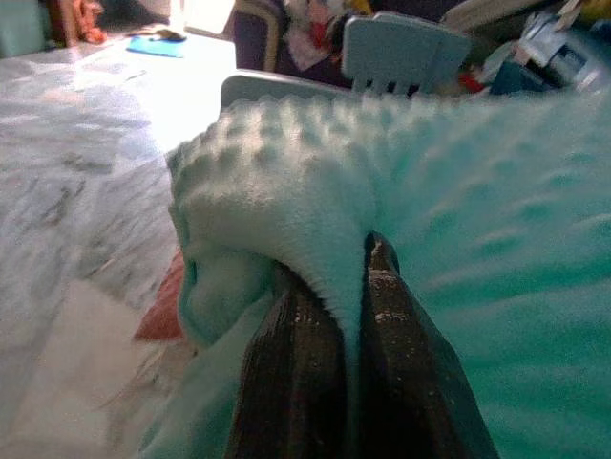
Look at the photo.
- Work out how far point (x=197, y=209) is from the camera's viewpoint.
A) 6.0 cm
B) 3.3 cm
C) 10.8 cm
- C) 10.8 cm
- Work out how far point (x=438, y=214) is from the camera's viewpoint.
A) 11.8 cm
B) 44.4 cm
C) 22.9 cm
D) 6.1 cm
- A) 11.8 cm
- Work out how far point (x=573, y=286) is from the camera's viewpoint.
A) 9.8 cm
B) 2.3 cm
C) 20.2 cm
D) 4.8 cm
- A) 9.8 cm
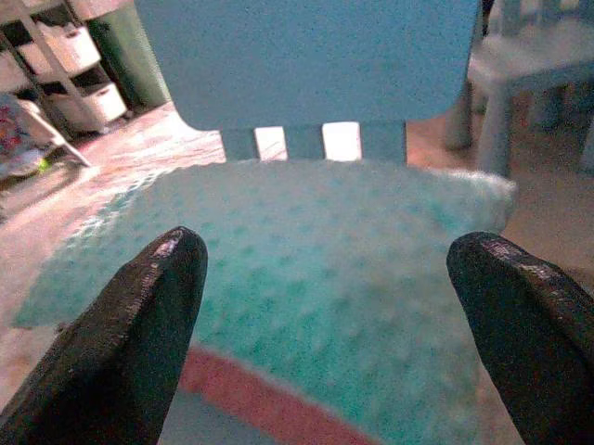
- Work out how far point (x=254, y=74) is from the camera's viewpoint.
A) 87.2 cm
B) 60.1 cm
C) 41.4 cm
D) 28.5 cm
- C) 41.4 cm
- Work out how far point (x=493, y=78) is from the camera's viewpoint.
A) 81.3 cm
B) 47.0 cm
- A) 81.3 cm
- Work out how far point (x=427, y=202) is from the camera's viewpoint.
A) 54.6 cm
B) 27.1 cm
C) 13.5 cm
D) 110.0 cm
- B) 27.1 cm
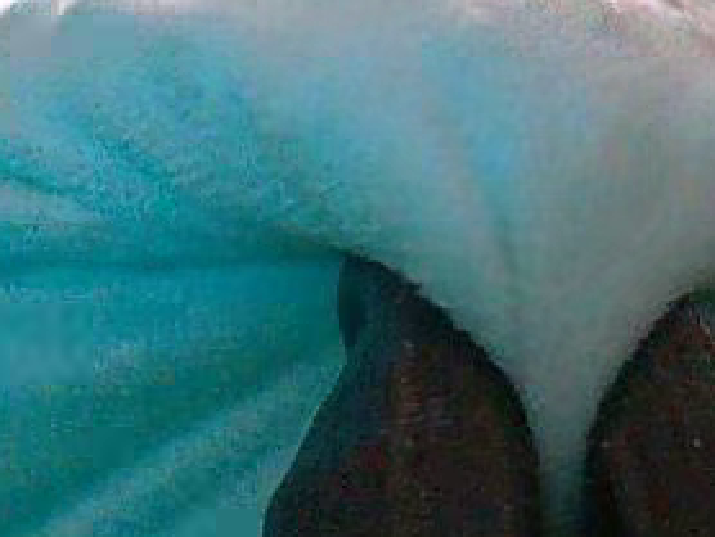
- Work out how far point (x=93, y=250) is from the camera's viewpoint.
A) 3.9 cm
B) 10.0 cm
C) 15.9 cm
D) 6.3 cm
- B) 10.0 cm
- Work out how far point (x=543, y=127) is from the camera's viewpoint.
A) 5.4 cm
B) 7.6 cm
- B) 7.6 cm
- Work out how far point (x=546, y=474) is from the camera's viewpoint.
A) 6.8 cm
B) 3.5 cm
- A) 6.8 cm
